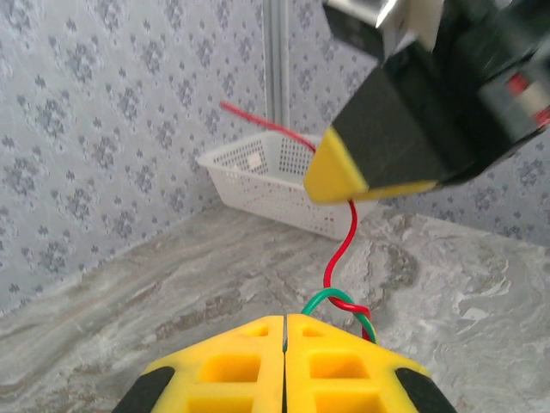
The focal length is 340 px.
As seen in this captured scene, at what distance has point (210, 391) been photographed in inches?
2.27

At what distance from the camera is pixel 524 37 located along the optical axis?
112 millimetres

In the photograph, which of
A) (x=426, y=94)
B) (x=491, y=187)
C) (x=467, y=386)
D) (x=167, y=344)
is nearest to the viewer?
(x=426, y=94)

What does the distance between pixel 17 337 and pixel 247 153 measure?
0.525 m

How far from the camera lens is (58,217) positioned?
1.605 feet

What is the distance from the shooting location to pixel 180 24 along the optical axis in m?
0.572

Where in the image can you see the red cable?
(344, 245)

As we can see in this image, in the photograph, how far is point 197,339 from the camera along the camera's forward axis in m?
0.399

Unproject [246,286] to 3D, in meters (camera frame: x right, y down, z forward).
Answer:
(-0.047, 0.113, 0.479)

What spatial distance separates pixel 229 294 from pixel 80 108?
0.339m

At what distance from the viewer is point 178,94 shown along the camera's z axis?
60.5 cm

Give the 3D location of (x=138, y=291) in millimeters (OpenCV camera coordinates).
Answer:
(-200, 120, 478)

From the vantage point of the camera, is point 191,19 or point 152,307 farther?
point 191,19

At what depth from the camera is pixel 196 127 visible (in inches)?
25.88

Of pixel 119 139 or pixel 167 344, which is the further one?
pixel 119 139

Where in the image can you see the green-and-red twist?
(339, 301)

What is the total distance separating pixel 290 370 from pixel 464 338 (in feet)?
1.339

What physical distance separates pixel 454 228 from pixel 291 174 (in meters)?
0.375

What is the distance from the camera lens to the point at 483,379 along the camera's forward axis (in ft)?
1.124
